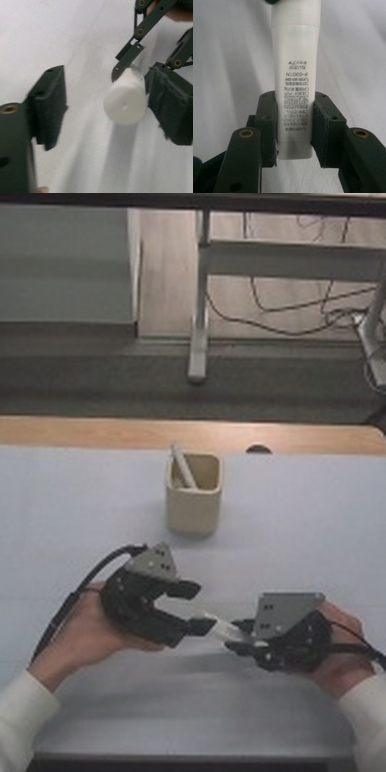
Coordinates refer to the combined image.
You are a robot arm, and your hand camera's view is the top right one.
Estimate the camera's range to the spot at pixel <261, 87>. Around 15.2 centimeters
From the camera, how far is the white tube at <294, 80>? Around 8.8 centimeters
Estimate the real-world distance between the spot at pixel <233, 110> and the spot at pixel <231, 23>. Around 9.6 centimeters
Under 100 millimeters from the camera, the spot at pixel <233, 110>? No
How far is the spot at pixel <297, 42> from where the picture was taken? Around 8.3 centimeters
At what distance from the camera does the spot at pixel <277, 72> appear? Around 8.8 centimeters
